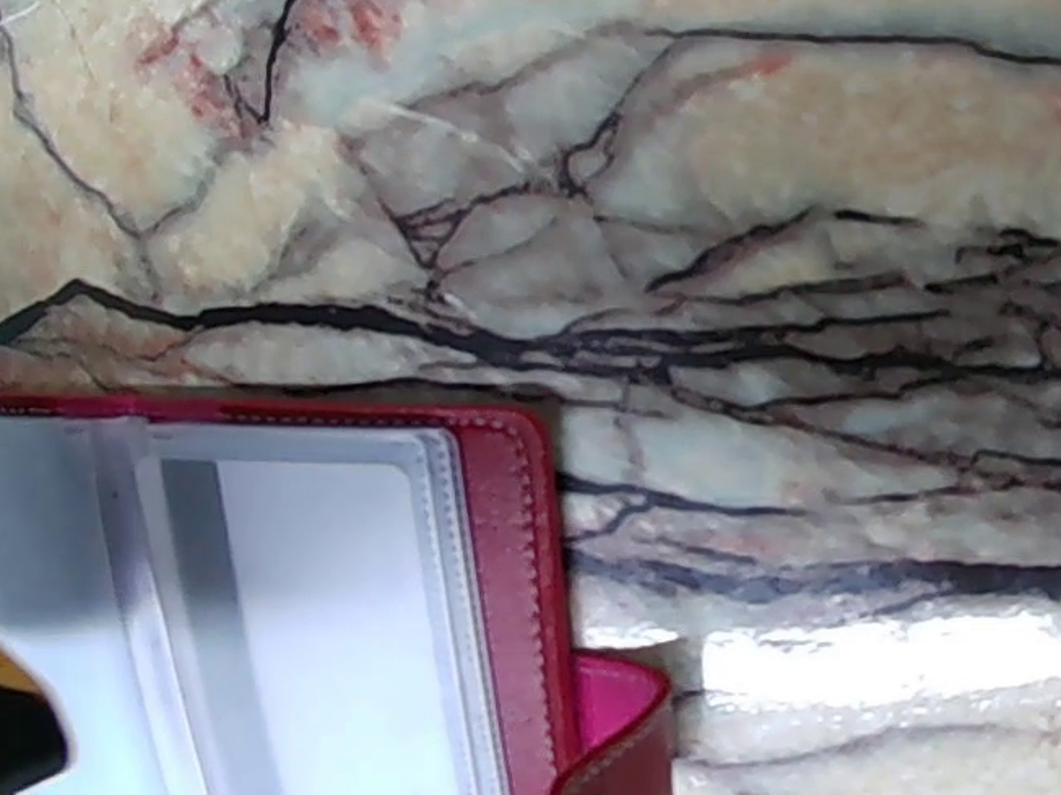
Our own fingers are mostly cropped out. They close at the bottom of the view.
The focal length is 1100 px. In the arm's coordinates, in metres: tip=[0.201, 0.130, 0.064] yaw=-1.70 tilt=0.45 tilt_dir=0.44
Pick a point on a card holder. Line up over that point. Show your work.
Card holder: pixel (291, 629)
Where the gripper would land: (767, 527)
Offset right in the image: about -0.076 m
Offset up in the image: about -0.024 m
Image right, in the arm's axes = (cos(yaw), sin(yaw)) = (cos(-1.70), sin(-1.70)) = (-0.129, -0.992)
Image up, in the arm's axes = (-sin(yaw), cos(yaw)) = (0.992, -0.129)
Move = offset right * image right + offset up * image up = -0.076 * (-0.129, -0.992) + (-0.024) * (0.992, -0.129) = (-0.014, 0.078) m
Goal = tip + move = (0.201, 0.130) + (-0.014, 0.078) = (0.187, 0.208) m
Length of the move = sqrt((-0.014)^2 + 0.078^2) = 0.079 m
Already lined up (within 0.02 m)? 0.079 >= 0.02, so no
